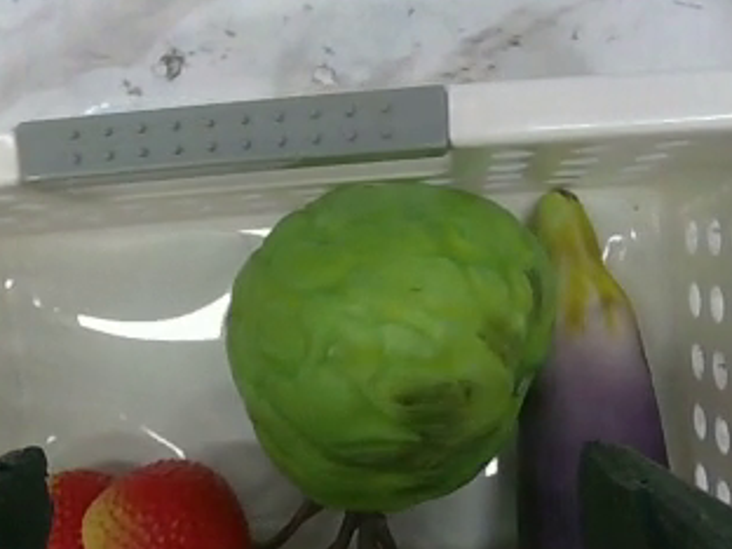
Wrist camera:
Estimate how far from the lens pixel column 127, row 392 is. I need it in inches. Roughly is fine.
Approximately 10 in
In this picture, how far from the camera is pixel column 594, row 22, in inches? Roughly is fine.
Approximately 10 in
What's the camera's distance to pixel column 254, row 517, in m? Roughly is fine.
Approximately 0.25 m
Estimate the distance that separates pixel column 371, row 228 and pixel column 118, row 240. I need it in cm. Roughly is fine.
Approximately 10 cm
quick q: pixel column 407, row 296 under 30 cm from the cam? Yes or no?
Yes
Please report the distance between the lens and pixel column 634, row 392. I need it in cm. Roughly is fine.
Approximately 22 cm
